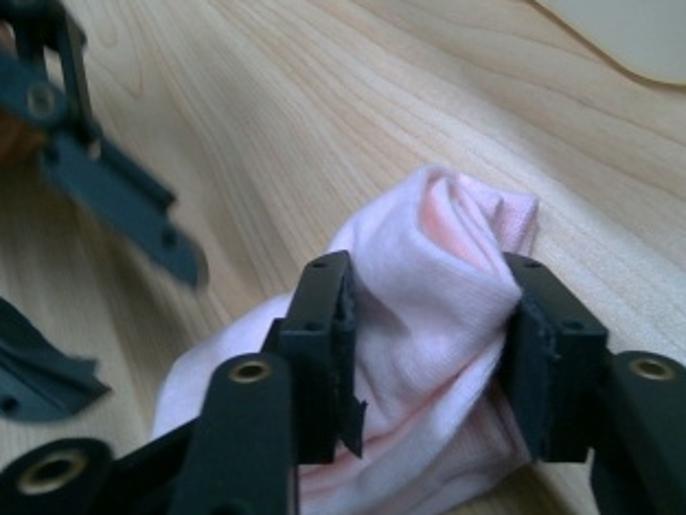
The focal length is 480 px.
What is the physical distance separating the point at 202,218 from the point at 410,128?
0.074m

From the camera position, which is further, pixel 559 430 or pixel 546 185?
pixel 546 185

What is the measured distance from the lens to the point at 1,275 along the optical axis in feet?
0.591

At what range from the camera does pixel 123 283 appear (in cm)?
15.8

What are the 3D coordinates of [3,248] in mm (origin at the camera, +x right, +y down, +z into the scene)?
(-126, -3, 186)

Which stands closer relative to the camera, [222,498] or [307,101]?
[222,498]

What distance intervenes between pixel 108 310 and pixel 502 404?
12.4 cm

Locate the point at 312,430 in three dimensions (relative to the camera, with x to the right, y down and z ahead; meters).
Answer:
(-0.004, 0.026, 0.072)

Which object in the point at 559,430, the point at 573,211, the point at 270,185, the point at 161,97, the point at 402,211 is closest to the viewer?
the point at 559,430

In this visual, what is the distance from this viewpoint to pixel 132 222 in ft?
0.336

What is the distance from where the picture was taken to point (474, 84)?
149mm

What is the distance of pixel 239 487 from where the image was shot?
48 millimetres

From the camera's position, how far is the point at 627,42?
123mm

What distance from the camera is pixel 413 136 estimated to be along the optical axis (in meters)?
0.147

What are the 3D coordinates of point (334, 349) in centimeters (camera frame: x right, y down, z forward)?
(-0.1, 1.4, 7.3)

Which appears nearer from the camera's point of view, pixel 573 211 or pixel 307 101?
pixel 573 211

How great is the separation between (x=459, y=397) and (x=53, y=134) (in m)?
0.098

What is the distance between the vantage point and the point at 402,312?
0.287ft

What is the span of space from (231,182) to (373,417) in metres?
0.104

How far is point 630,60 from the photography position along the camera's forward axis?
0.414 ft

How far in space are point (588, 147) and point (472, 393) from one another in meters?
0.084

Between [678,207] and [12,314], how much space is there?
0.158 m

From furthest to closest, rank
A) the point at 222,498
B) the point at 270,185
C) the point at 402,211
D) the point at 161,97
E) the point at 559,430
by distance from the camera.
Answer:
the point at 161,97 → the point at 270,185 → the point at 402,211 → the point at 559,430 → the point at 222,498
